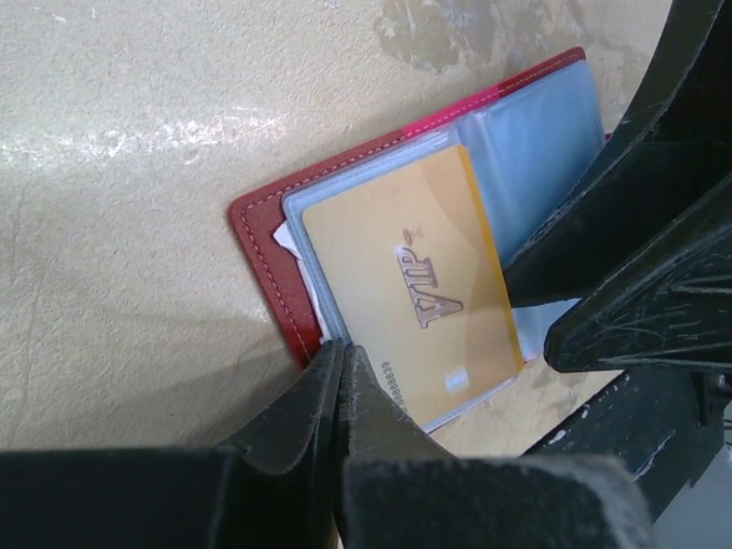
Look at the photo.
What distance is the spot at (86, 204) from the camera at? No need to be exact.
11 cm.

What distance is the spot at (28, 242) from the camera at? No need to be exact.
10 cm.

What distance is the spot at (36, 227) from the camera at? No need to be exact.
10 cm.

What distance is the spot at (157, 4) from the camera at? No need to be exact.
11 cm.

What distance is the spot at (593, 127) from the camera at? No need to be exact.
18 cm.

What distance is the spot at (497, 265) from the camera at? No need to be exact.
16 cm.

